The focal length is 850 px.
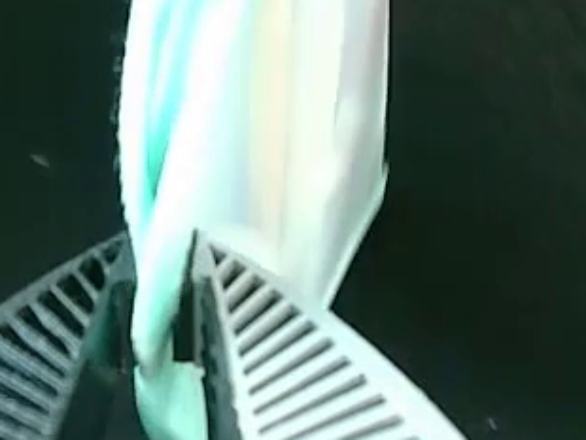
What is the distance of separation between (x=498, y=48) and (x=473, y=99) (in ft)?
0.081

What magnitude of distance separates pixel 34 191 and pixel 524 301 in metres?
0.226

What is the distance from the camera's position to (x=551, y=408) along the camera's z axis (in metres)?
0.327

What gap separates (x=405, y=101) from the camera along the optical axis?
1.219ft

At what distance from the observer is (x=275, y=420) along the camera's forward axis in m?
0.096

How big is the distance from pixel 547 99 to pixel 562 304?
86 millimetres

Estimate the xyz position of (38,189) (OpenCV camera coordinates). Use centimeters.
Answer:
(-12.2, -1.4, 40.4)

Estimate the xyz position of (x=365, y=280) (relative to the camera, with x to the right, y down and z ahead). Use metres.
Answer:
(0.029, 0.024, 0.352)

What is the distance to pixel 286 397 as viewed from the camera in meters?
0.099

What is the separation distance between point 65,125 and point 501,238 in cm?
20.7

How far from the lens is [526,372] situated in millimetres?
332

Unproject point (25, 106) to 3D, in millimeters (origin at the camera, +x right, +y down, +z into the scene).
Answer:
(-132, -55, 409)

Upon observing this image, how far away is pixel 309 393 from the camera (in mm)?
100

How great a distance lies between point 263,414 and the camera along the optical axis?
97 millimetres

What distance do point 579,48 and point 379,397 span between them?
30.0 centimetres

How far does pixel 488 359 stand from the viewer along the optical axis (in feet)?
1.100

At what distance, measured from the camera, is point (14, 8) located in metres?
0.415

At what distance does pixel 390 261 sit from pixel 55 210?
0.161m
